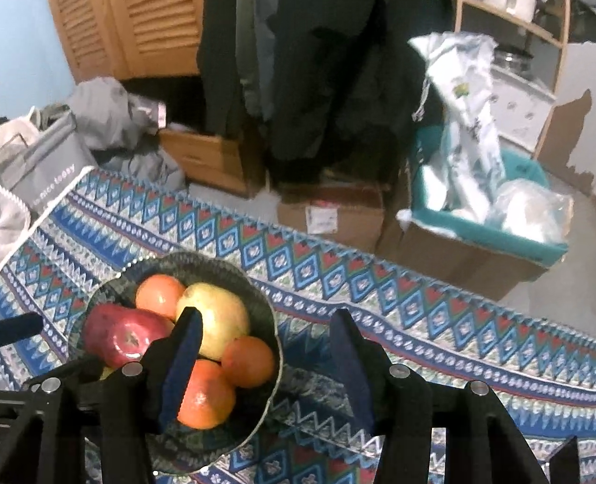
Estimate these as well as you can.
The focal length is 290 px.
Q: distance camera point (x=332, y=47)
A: Approx. 15.1 in
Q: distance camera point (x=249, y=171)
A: Approx. 33.2 in
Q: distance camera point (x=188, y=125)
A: Approx. 33.4 in
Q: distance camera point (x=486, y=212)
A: Approx. 17.9 in
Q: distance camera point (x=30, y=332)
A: Approx. 5.2 in
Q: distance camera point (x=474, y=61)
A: Approx. 15.1 in
